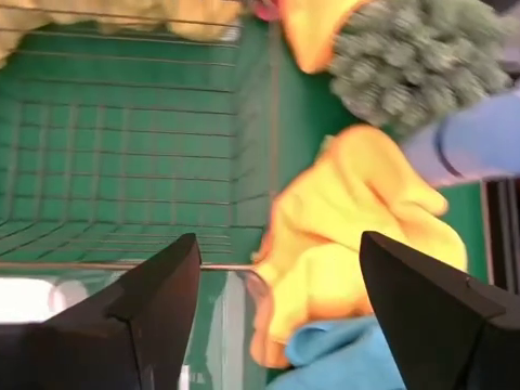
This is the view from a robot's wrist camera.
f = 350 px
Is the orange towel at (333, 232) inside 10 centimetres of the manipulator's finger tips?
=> No
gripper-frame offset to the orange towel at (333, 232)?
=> Right: 7.7 centimetres; down: 10.2 centimetres; forward: 21.8 centimetres
